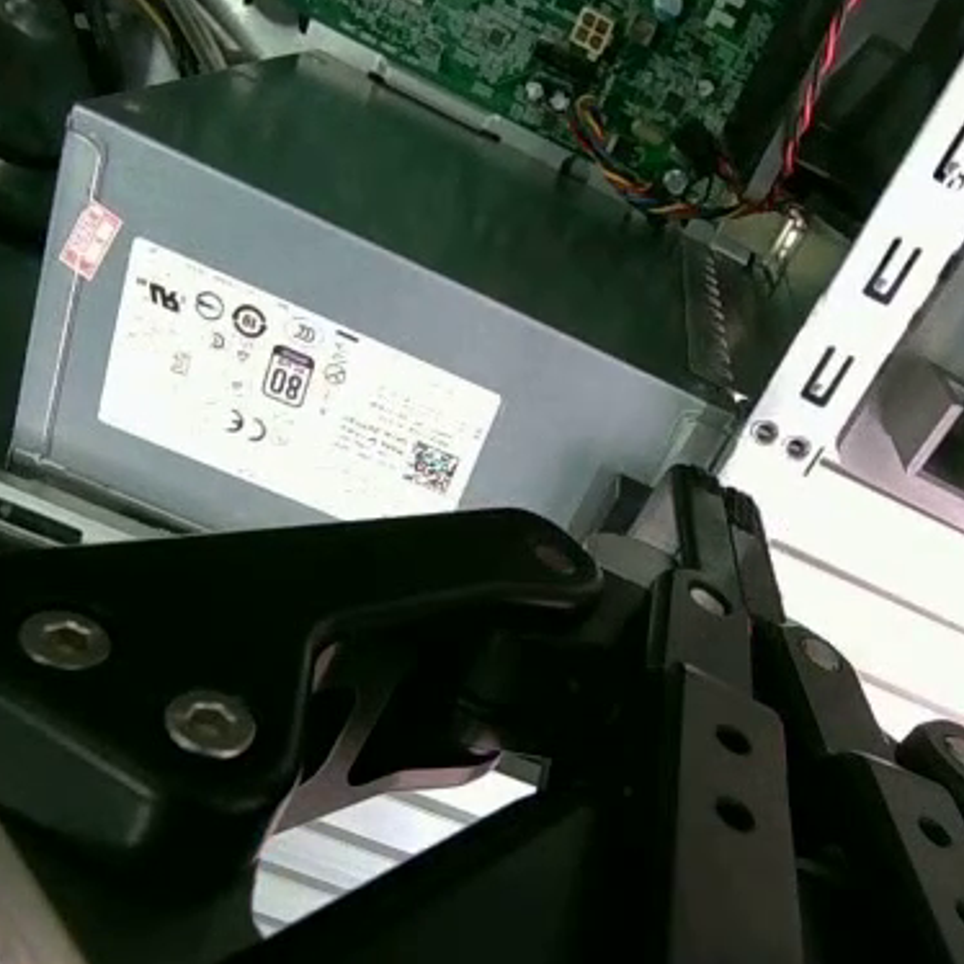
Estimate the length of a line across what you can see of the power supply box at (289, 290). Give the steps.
True span ≈ 15.3 cm
Opposite edges: (41, 293), (685, 287)
Apparent span = sqrt((685 - 41)^2 + (293 - 287)^2) = 644 px
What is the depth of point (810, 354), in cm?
18.8
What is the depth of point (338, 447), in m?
0.22
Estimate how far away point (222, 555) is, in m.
0.09
